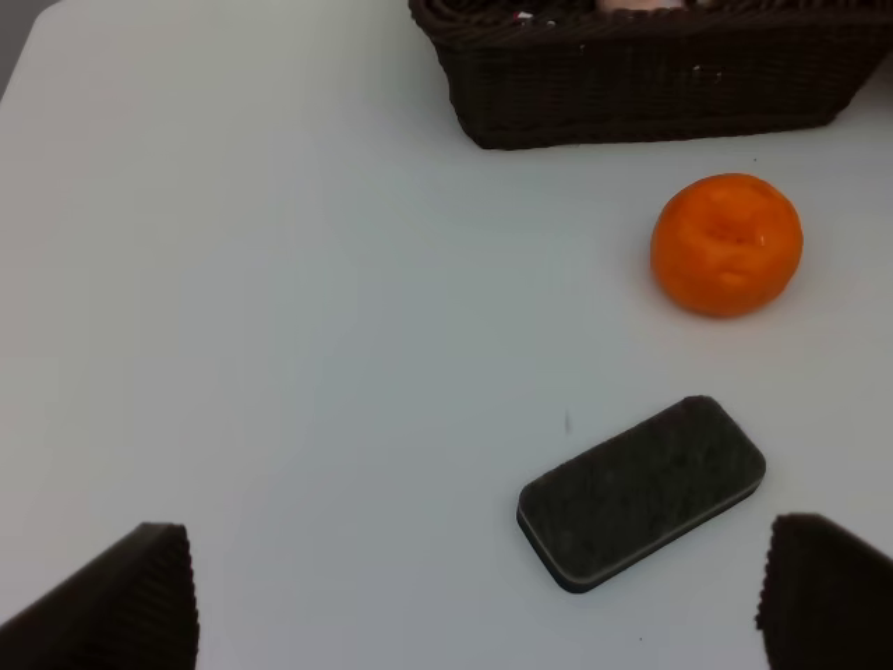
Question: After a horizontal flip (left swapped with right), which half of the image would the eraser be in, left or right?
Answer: left

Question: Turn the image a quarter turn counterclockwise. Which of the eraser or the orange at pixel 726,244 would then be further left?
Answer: the orange

